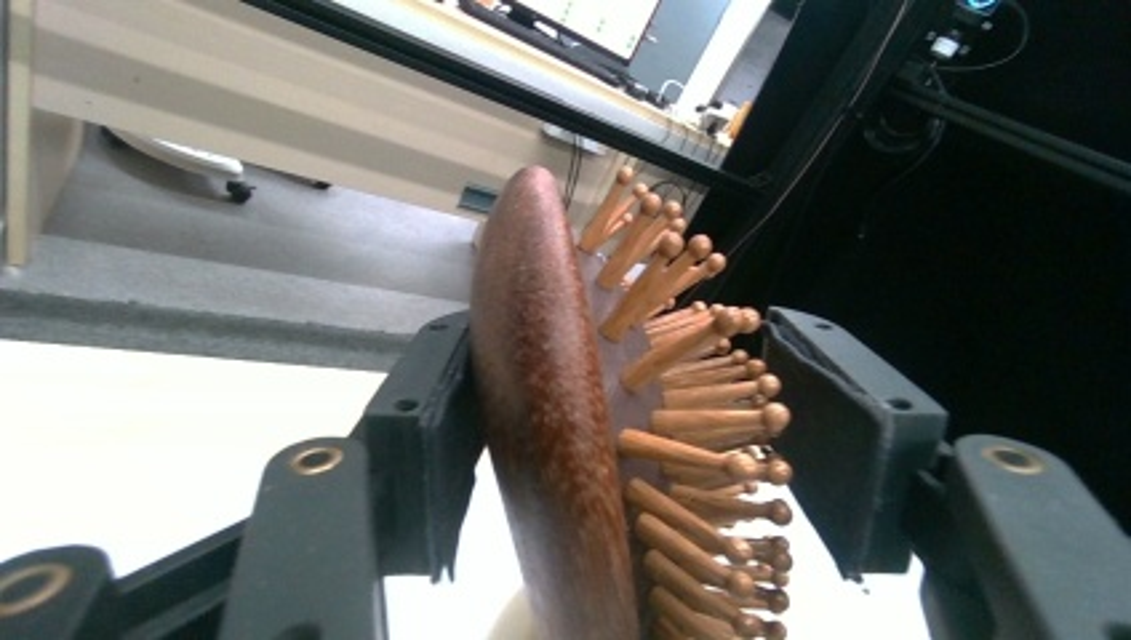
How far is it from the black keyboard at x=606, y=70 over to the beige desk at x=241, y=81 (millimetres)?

Close to 869 mm.

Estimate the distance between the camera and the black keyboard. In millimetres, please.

It's roughly 1515 mm from the lens.

